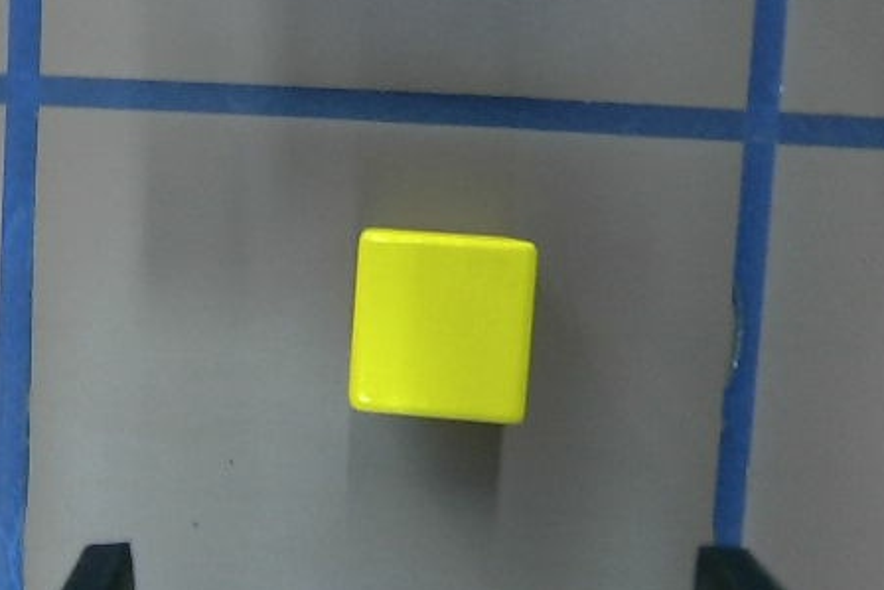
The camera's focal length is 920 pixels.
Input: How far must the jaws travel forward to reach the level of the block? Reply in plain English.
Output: 9.9cm more.
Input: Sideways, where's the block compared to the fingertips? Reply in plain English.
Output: About 1.7cm to the right, I think.
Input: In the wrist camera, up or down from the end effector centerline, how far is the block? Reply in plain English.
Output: Around 1.0cm up, I think.
